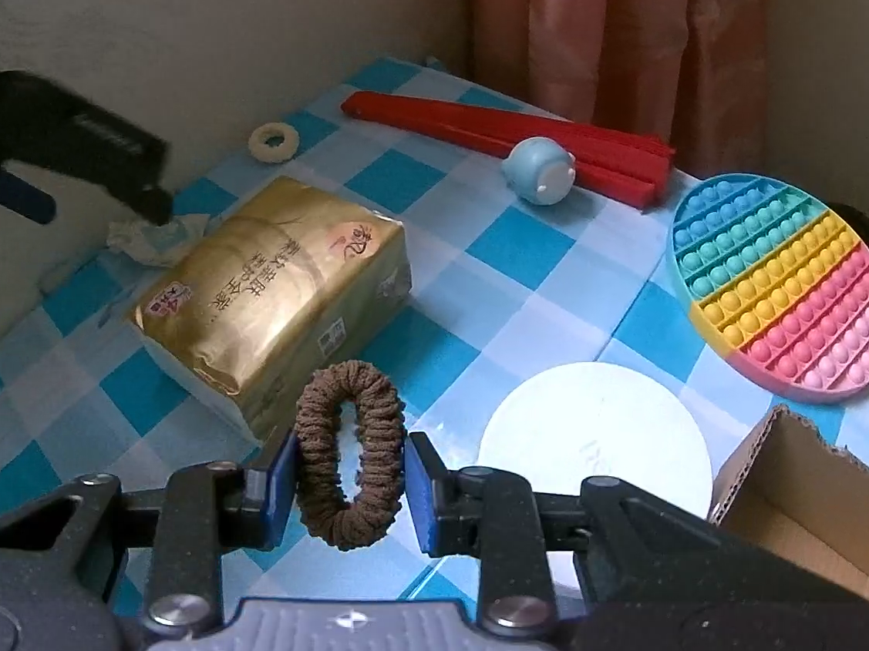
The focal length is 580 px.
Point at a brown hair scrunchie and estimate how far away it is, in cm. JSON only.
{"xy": [330, 518], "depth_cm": 13.8}
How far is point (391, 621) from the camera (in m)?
0.06
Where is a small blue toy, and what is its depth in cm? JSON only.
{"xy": [540, 170], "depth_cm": 35.0}
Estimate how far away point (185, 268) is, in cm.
30.1
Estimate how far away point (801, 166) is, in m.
0.80
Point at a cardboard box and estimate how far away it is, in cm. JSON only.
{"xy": [793, 494], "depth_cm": 20.8}
